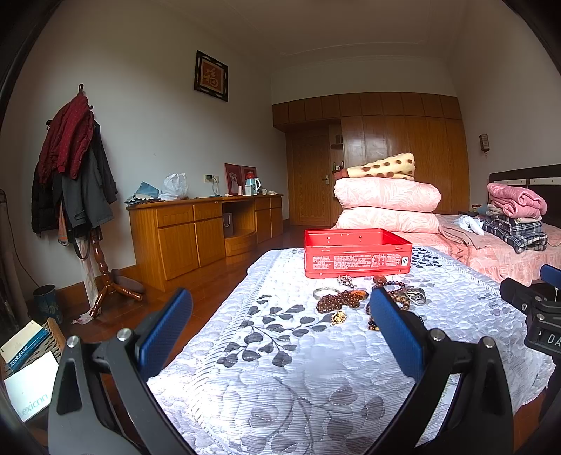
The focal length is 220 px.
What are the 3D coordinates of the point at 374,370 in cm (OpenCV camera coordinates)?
(9.6, 14.5, 17.4)

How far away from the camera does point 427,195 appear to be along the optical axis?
1.02 m

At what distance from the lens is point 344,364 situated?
192 millimetres

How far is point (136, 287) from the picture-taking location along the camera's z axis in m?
1.34

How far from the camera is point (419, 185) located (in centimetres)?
106.5

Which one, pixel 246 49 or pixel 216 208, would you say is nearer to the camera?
pixel 216 208

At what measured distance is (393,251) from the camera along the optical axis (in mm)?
423

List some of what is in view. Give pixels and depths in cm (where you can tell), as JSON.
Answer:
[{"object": "thin silver bangle", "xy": [325, 291]}, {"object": "open red tin box", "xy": [357, 253], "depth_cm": 43.2}, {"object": "small gold charm", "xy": [339, 317], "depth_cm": 28.8}, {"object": "coat stand", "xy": [100, 257], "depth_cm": 105.8}, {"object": "wooden sideboard", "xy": [207, 230], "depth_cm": 189.6}]

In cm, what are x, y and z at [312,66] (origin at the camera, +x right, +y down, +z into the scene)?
(61.8, -330.8, 341.5)

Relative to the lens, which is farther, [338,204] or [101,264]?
[338,204]

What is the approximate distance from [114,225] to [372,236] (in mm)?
1892

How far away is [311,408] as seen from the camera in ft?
0.45

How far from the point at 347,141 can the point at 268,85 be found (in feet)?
6.60

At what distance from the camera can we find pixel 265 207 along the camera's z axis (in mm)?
2905

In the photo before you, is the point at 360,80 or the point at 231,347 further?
the point at 360,80

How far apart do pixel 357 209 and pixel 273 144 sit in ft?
10.55

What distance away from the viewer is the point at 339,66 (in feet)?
10.53

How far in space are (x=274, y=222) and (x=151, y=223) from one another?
192.9 centimetres
